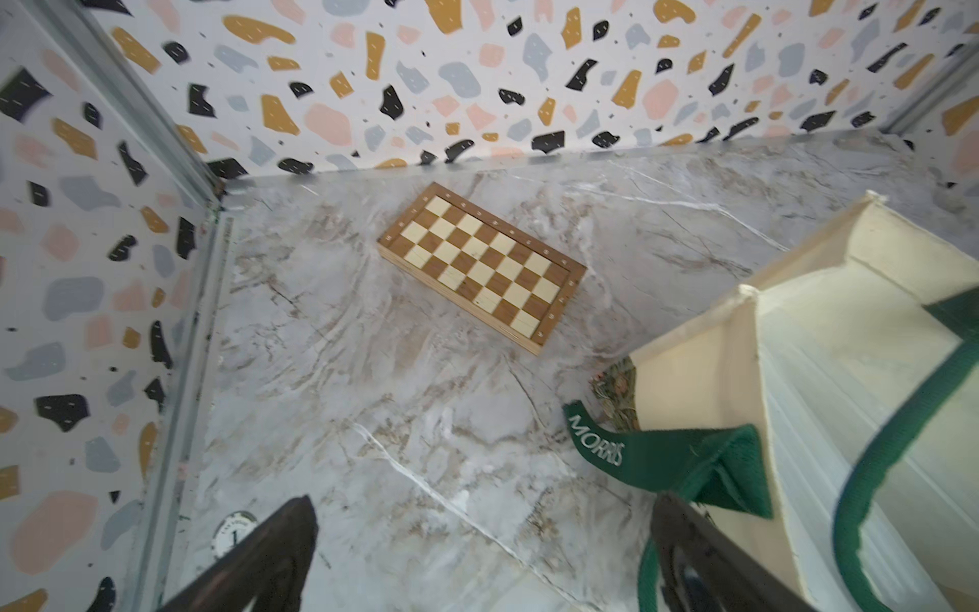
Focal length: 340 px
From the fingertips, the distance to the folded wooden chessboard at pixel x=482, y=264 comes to 13.3 inches.
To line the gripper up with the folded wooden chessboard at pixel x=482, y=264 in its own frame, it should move 0.1 inches left and 1.8 inches down.
